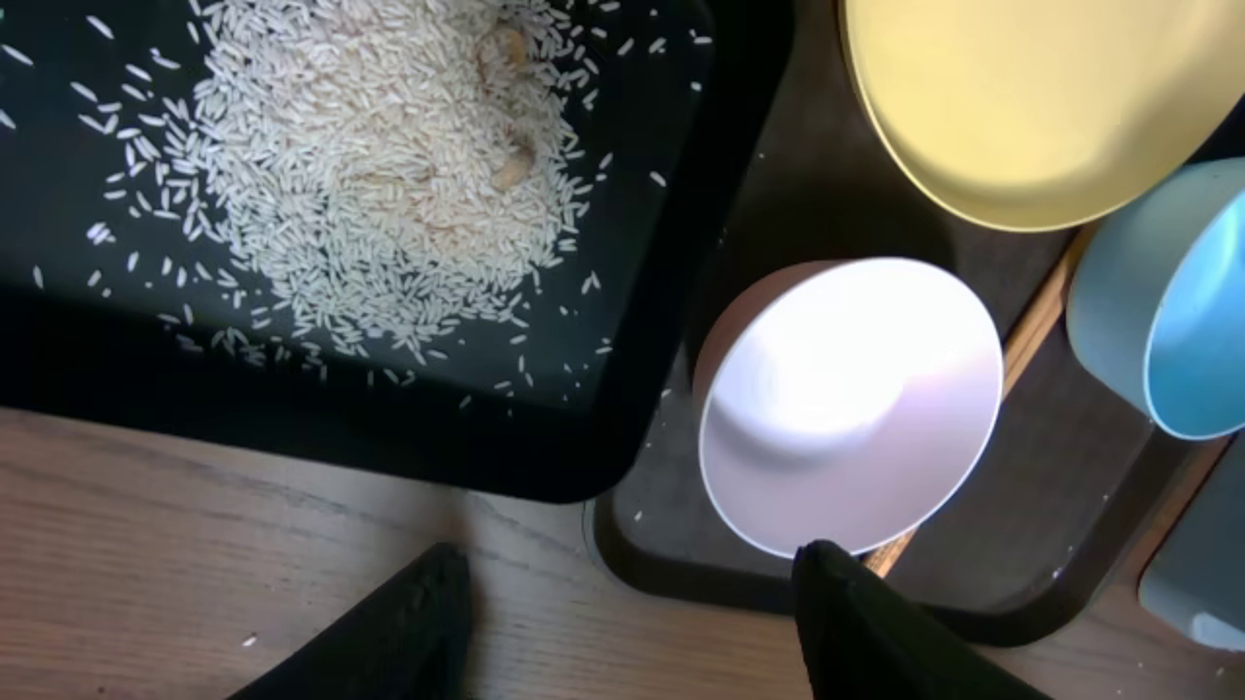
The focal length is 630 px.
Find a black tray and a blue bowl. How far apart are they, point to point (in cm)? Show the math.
Black tray: pixel (541, 446), depth ≈ 24.9 cm
Blue bowl: pixel (1156, 304), depth ≈ 22.8 cm
Gap in the image plane ≈ 23.3 cm
Depth gap = 24.9 - 22.8 = 2.1 cm
Distance = sqrt(gap in the image plane^2 + depth gap^2) = sqrt(23.3^2 + 2.1^2) = 23.4 cm
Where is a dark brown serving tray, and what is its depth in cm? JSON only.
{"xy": [1008, 557], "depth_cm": 33.7}
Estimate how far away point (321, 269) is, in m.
0.21
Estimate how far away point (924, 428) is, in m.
0.26
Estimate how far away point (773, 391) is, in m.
0.27
